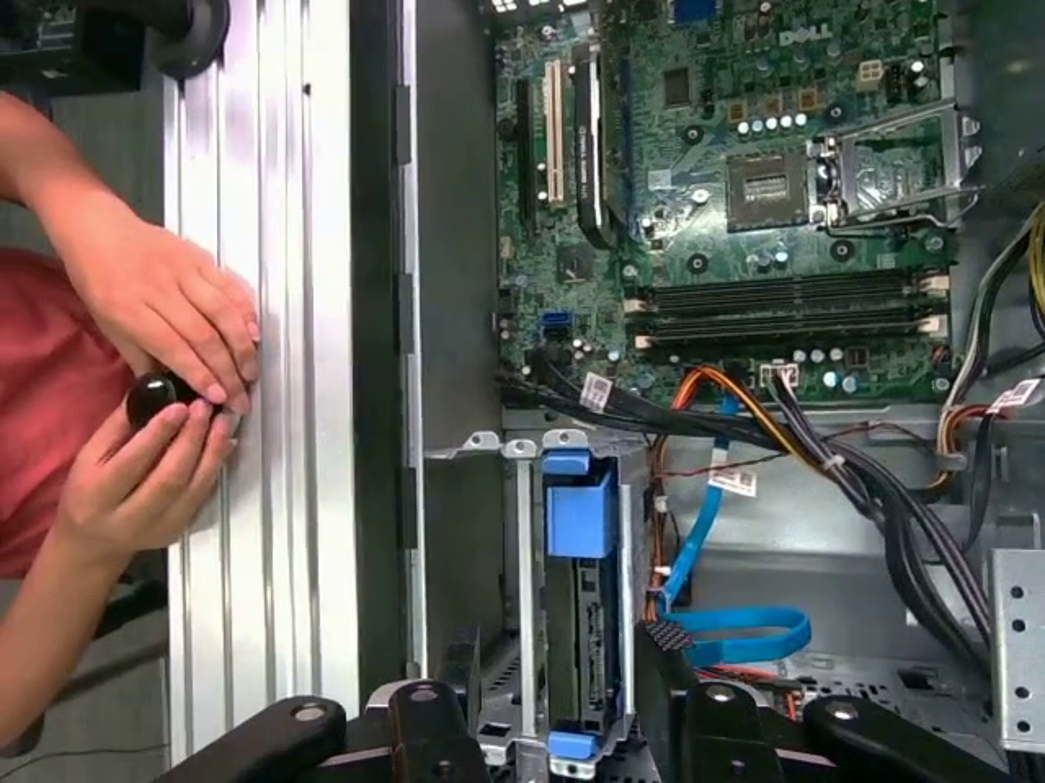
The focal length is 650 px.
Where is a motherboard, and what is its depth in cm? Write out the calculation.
Position in the image: (730, 194)
Opposite edges: (498, 203), (967, 203)
Apparent size = 967 - 498 = 469 px
Real size ≈ 25.2 cm
Distance from the camera = focal length · real size / apparent size = 650 · 25.2 / 469 = 34.9 cm
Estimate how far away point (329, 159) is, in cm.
47.6
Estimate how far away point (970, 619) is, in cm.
25.4
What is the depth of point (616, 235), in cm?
35.6
